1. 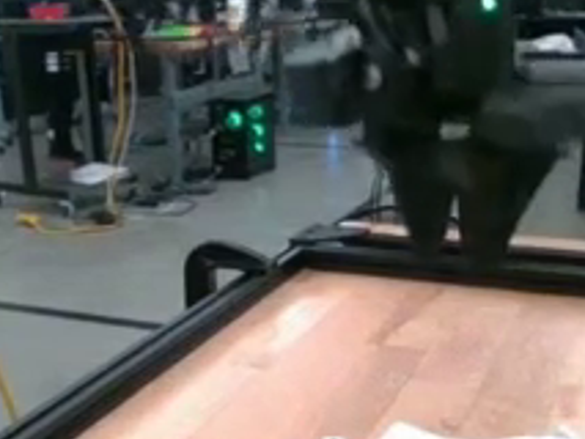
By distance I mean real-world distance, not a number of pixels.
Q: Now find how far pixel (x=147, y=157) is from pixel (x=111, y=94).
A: 0.4 metres
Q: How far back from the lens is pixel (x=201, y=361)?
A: 0.6 metres
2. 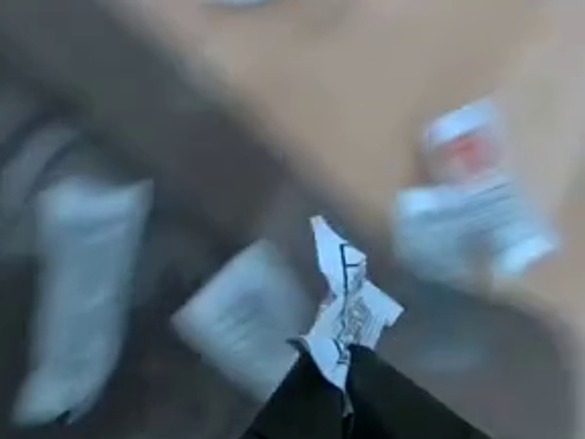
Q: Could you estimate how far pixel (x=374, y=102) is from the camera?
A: 0.2 metres
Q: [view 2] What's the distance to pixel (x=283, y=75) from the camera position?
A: 0.2 metres
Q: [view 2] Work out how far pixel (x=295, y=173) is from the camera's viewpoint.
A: 0.2 metres
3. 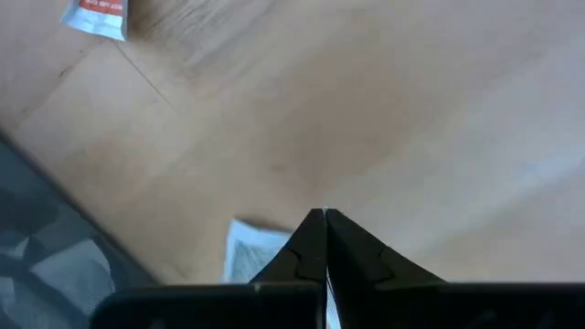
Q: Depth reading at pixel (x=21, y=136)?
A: 0.1 metres
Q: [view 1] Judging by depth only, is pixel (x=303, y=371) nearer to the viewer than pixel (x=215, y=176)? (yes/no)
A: yes
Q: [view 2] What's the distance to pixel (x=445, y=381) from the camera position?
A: 0.2 metres
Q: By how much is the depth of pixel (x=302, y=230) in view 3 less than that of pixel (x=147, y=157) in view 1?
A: 4.6 metres
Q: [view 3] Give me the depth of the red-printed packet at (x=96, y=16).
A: 0.1 metres
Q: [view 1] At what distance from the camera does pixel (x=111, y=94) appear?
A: 4.7 metres
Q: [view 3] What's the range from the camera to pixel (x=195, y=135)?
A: 0.1 metres
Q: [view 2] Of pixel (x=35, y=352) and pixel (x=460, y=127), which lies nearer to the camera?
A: pixel (x=35, y=352)
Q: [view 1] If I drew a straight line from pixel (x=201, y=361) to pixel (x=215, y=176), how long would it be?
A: 4.6 metres
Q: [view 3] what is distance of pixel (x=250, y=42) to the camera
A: 0.1 metres
